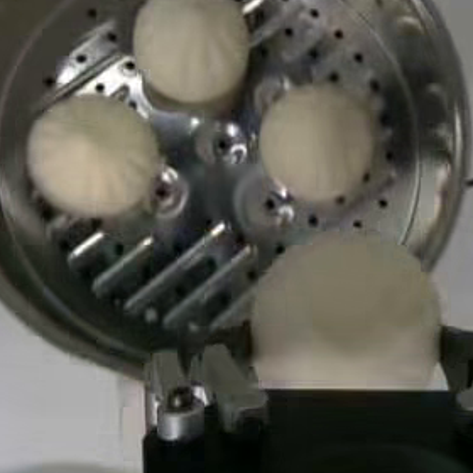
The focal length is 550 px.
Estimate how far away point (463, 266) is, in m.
0.546
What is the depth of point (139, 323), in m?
0.352
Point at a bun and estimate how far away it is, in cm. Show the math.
Pixel: (342, 316)
Endpoints: (252, 310), (440, 310)
Apparent span = 440 - 252 = 188 px
Actual span ≈ 7.8 cm
Distance = focal length × actual span / apparent span = 550 × 7.8 / 188 = 22.8 cm
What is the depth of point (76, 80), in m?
0.370
